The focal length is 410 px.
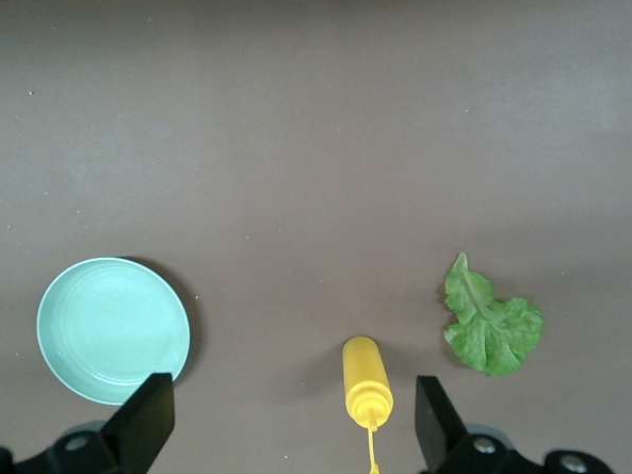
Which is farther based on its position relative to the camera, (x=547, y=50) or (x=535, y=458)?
(x=535, y=458)

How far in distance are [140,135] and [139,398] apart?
1.517ft

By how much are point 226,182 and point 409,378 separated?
1.164ft

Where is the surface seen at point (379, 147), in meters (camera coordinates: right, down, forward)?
(0.080, -0.112, 0.512)

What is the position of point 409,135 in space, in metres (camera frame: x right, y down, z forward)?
(0.116, -0.126, 0.508)

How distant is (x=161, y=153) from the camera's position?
0.524m

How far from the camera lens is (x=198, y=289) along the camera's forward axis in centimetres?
54.6

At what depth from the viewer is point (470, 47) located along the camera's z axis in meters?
0.492

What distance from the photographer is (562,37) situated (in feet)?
1.594

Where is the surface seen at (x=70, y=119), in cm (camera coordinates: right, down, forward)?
(-31.0, -14.8, 52.3)

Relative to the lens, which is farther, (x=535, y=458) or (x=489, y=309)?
(x=535, y=458)

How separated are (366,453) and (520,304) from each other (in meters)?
0.293

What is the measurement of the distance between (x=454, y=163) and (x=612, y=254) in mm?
238

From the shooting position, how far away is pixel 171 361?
0.548m

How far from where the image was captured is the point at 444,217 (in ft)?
1.708

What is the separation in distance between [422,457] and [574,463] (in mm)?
546

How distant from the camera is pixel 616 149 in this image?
50.0 cm

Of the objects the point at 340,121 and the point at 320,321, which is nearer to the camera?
the point at 340,121

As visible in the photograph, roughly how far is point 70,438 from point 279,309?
440mm

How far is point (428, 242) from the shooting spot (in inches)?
20.69

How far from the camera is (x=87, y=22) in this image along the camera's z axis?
50.6 centimetres
